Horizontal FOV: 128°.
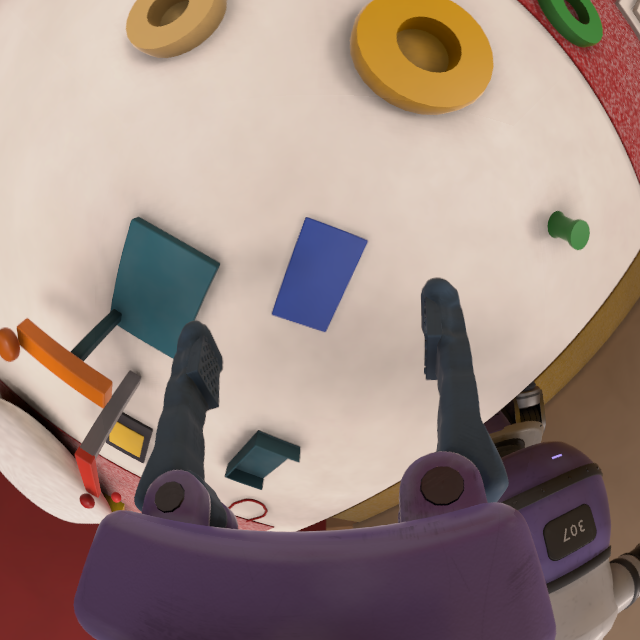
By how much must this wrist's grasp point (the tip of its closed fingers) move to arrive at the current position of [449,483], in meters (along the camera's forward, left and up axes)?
(-0.088, -0.029, -0.031)

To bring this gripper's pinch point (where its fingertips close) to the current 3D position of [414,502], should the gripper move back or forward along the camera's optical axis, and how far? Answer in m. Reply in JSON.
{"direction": "back", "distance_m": 0.089}

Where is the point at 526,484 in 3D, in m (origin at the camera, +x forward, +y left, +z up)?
(0.371, -0.381, -0.303)

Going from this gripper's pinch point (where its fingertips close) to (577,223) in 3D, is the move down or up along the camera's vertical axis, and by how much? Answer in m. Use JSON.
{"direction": "up", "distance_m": 0.083}

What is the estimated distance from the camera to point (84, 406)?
1.147 feet

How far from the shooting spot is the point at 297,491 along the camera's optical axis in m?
0.44

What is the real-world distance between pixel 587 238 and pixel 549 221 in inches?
1.62

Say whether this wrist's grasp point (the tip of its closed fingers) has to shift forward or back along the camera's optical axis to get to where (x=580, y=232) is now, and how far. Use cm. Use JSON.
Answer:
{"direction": "forward", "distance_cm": 3.1}

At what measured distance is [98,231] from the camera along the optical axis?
0.683ft

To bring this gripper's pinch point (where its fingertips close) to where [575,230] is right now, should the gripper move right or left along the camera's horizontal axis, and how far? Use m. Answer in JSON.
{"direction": "right", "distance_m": 0.219}

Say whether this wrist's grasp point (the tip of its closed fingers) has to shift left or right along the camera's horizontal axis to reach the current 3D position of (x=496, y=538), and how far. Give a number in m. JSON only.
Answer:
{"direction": "right", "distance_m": 0.028}

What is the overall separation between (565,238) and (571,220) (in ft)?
0.06

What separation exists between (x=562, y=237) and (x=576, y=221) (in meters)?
0.02

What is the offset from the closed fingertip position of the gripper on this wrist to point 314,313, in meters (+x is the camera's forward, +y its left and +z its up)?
(0.113, 0.002, 0.008)

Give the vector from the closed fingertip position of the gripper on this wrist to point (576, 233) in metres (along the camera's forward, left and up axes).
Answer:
(0.032, -0.222, 0.076)

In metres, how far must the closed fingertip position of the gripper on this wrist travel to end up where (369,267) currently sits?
0.11

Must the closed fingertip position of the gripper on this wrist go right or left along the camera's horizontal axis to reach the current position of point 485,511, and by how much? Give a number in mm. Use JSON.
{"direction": "right", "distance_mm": 29}

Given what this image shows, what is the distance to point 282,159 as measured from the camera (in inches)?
7.30

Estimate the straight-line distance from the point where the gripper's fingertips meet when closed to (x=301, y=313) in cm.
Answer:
11.4

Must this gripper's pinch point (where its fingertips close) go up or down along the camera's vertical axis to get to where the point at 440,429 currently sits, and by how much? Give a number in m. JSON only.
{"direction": "down", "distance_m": 0.026}
